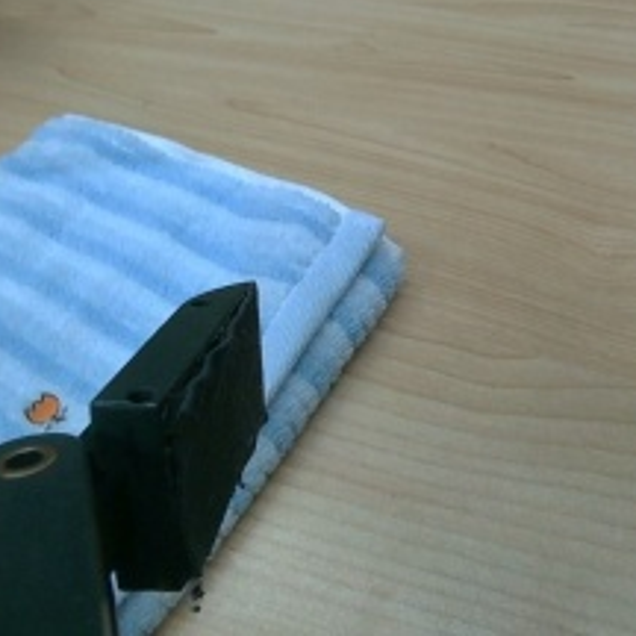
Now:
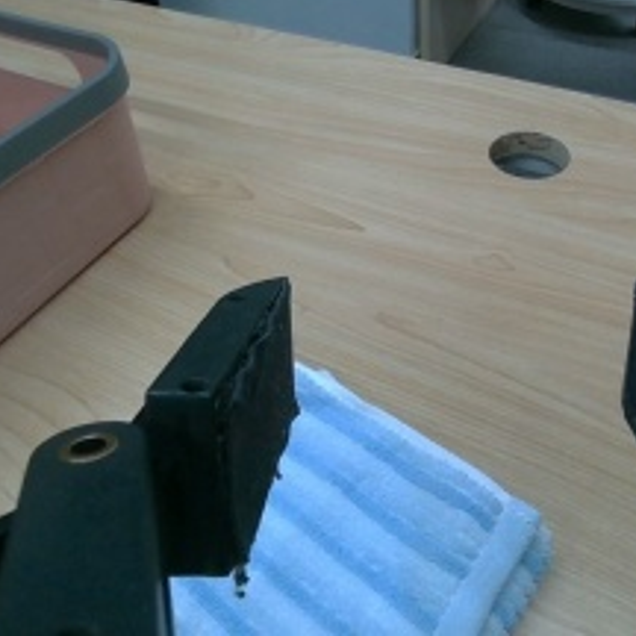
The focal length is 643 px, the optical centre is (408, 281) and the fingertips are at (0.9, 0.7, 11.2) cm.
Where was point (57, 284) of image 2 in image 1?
out of view
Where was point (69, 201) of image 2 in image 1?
out of view
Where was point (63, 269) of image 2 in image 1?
out of view
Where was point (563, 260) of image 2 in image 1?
[429, 40]
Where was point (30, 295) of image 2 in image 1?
out of view
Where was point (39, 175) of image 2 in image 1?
out of view
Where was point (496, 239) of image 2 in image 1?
[359, 30]
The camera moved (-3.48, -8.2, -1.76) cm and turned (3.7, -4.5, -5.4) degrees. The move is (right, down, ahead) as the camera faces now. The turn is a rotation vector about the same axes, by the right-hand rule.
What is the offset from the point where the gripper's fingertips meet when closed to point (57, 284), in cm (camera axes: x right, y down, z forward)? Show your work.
In image 1: out of view, so can't triangulate
Depth: about 31.2 cm
Right of the camera: about -17.2 cm
Down from the camera: about 0.1 cm
From the fingertips = (right, down, depth) - fingertips = (-17.2, 0.1, 31.2) - (0.9, 0.7, 11.2) = (-18.1, -0.6, 20.0) cm
Between the fingers? no
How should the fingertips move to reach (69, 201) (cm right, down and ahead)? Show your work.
In image 1: out of view, so can't triangulate
Depth: about 30.1 cm
Right of the camera = (x - centre x) * depth / focal length = (69 - 408) * 30.1 / 643 = -15.9 cm
Down from the camera = (y - centre y) * depth / focal length = (201 - 281) * 30.1 / 643 = -3.7 cm
From the fingertips = (right, down, depth) - fingertips = (-15.9, -3.7, 30.1) - (0.9, 0.7, 11.2) = (-16.8, -4.4, 18.9) cm
Between the fingers? no
